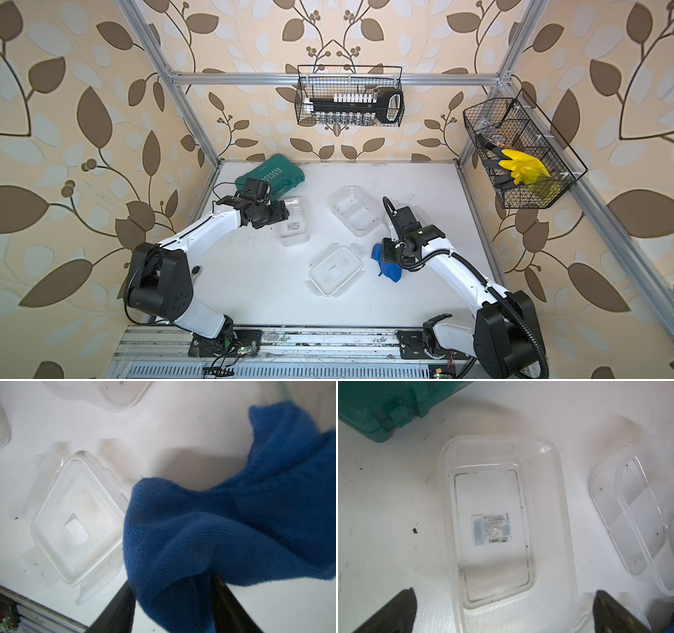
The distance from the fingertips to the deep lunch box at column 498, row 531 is 12.9 cm.
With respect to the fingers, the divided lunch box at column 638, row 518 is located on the right.
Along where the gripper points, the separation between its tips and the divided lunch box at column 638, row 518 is 20.4 cm.
